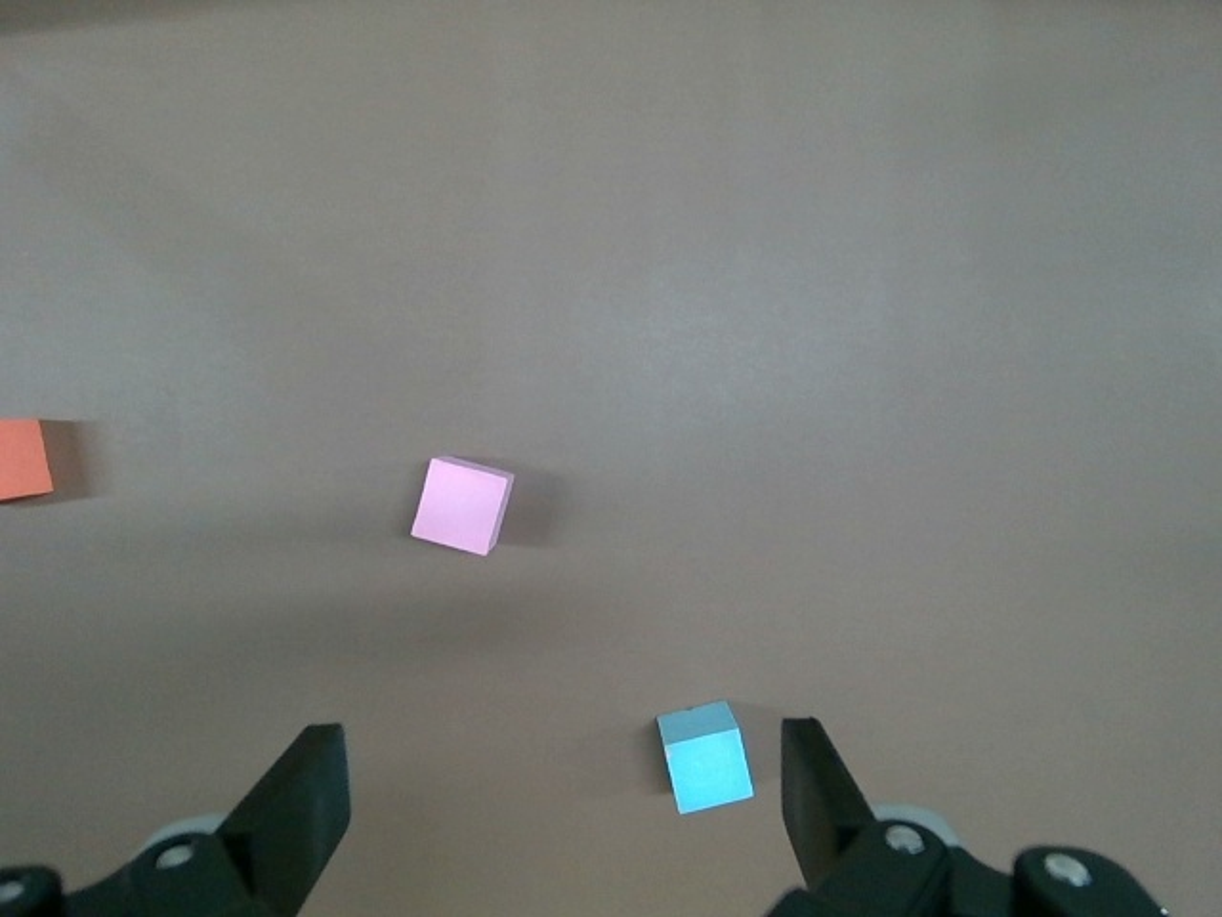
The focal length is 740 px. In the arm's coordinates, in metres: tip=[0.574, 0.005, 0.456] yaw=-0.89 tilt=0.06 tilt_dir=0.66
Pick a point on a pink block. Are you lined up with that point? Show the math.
Pink block: pixel (464, 501)
Where the gripper would land: (597, 501)
Gap right in the image ≈ -0.098 m
Gap up in the image ≈ 0.009 m
Image right, in the arm's axes = (cos(yaw), sin(yaw)) = (cos(-0.89), sin(-0.89)) = (0.629, -0.777)
Image up, in the arm's axes = (-sin(yaw), cos(yaw)) = (0.777, 0.629)
Move = gap right × image right + gap up × image up = -0.098 × (0.629, -0.777) + 0.009 × (0.777, 0.629) = (-0.055, 0.082) m
Goal = tip + move = (0.574, 0.005) + (-0.055, 0.082) = (0.519, 0.087) m
Length of the move = √((-0.055)² + 0.082²) = 0.099 m
Lined up (within 0.02 m)? 0.099 ≥ 0.02, so no
